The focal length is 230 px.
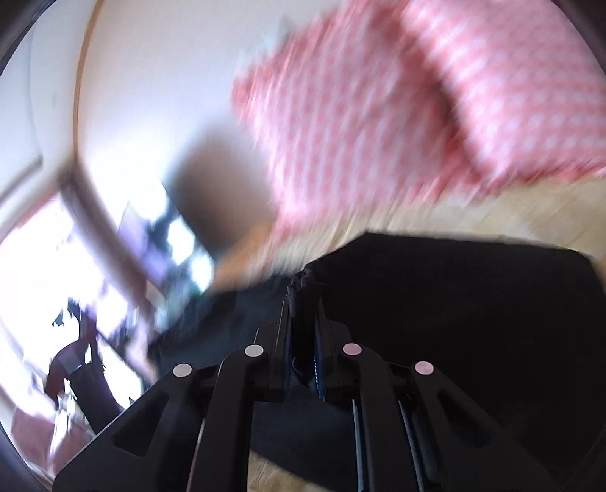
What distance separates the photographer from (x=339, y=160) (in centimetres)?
44.2

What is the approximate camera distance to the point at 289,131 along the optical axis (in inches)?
19.05

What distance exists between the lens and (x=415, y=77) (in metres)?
0.305

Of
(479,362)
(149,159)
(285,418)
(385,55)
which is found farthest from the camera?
(149,159)

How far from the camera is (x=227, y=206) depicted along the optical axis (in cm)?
93.6

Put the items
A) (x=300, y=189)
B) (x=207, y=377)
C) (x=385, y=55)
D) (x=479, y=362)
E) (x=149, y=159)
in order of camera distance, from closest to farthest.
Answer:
1. (x=207, y=377)
2. (x=479, y=362)
3. (x=385, y=55)
4. (x=300, y=189)
5. (x=149, y=159)

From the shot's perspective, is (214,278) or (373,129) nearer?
(373,129)

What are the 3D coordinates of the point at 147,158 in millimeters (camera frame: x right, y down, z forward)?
(-798, -456, 947)

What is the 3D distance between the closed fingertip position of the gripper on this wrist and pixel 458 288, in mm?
154

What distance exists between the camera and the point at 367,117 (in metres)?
0.373

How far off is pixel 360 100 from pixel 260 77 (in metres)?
0.305

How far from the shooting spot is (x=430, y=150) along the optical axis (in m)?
0.340

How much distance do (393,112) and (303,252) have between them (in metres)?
0.308

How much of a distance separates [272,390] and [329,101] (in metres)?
0.478

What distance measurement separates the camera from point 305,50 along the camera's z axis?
0.374 meters

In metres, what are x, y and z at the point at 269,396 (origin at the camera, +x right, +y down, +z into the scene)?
(-0.011, 0.050, 0.066)

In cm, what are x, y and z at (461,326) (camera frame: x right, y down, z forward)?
(12.7, 6.4, 14.8)

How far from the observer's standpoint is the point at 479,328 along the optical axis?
0.135m

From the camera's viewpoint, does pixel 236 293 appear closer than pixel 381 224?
No

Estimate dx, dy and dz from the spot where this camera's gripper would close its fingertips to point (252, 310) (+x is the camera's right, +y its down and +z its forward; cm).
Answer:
(-7.6, 5.9, 20.8)

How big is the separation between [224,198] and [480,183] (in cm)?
88.6

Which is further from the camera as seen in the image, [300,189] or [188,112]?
[188,112]

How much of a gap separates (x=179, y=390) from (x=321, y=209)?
49.8 centimetres

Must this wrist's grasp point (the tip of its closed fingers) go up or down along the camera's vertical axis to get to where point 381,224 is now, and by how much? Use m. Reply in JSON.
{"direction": "up", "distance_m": 0.071}

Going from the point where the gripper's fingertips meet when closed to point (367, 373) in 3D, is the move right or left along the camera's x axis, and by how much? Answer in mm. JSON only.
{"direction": "right", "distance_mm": 21}

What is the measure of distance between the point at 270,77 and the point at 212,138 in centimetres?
38.7

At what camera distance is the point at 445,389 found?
55 millimetres
